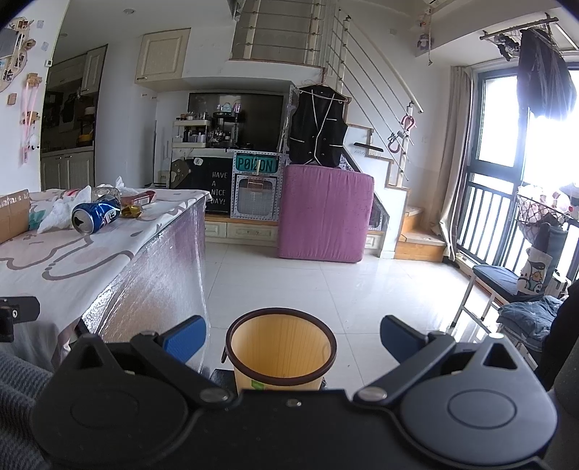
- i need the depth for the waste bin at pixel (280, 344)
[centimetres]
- 71cm from the camera.
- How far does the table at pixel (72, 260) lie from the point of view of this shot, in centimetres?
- Somewhere near 28cm.
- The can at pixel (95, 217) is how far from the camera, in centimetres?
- I'd say 37cm.
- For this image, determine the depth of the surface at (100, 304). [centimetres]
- 24cm, roughly.
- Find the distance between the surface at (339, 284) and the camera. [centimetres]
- Estimated at 193cm.
